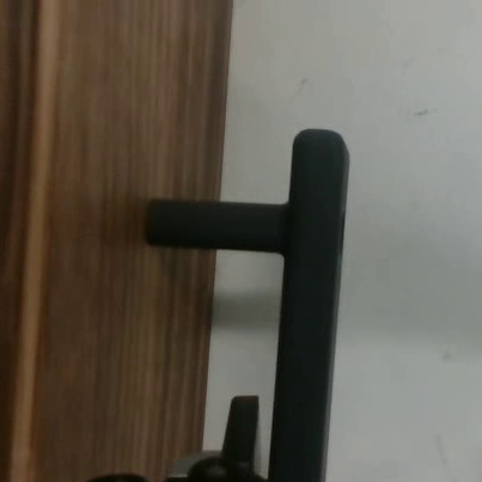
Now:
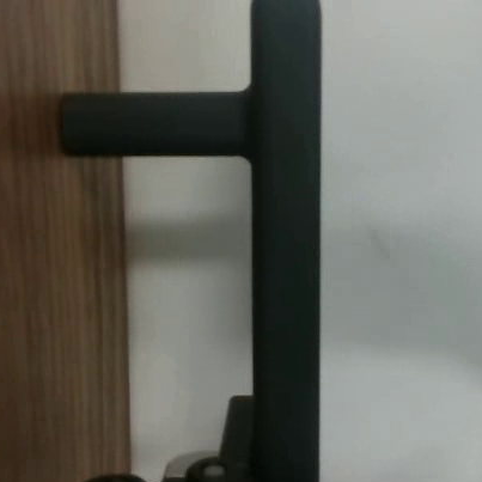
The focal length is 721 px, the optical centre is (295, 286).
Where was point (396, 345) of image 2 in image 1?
out of view
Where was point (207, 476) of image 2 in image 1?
on the gripper
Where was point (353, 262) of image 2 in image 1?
out of view
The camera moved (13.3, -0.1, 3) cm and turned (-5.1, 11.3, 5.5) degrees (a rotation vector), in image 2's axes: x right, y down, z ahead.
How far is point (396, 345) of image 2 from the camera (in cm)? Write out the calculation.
In image 1: out of view, so can't triangulate
Estimated depth ≈ 23.9 cm
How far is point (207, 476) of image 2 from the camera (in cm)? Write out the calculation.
In image 1: it moves with the camera, so can't triangulate
Estimated depth ≈ 12.6 cm
